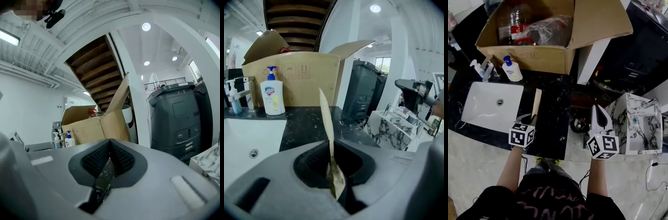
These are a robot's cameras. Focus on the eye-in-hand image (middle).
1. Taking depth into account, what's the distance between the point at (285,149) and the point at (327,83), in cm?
Approx. 31.2 centimeters
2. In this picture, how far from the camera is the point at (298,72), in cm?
Approx. 23.0 centimeters
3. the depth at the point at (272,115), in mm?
Approx. 212 millimeters
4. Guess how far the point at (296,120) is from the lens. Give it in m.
Approx. 0.227 meters
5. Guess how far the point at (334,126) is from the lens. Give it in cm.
Approx. 24.4 centimeters
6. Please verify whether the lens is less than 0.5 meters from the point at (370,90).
No
